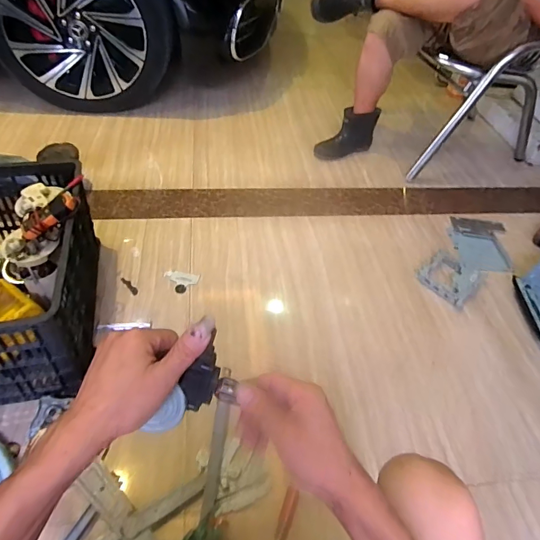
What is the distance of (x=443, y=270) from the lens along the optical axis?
121.1 cm

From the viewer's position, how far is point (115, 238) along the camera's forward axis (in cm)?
122.2

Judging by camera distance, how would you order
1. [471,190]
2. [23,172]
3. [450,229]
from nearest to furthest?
[23,172], [450,229], [471,190]

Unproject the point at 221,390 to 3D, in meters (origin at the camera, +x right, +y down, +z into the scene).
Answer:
(-0.046, 0.109, 0.407)

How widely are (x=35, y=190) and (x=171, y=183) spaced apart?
543 mm

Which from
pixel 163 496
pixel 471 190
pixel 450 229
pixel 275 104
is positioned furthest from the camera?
pixel 275 104

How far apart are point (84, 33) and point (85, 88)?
217 mm

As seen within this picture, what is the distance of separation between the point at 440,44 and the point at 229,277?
3.503 feet

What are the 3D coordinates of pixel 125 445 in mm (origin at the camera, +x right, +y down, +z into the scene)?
(-284, 337, 858)

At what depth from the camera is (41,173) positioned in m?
1.027

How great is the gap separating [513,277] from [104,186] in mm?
1294

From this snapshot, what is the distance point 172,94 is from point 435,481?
69.01 inches

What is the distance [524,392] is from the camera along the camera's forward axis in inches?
40.25

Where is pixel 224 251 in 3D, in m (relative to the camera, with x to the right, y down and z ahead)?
(-0.137, -0.061, 1.221)

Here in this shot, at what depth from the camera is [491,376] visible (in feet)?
3.444

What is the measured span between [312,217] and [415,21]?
26.53 inches

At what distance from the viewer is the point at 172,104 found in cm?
178.9

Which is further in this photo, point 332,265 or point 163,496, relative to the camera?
point 332,265

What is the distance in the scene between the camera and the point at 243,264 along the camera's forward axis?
1.195 metres

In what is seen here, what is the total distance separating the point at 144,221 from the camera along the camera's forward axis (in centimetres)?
128.6

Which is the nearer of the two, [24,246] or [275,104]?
[24,246]

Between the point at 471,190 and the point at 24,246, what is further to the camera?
the point at 471,190

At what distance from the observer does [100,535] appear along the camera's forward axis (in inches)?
29.74
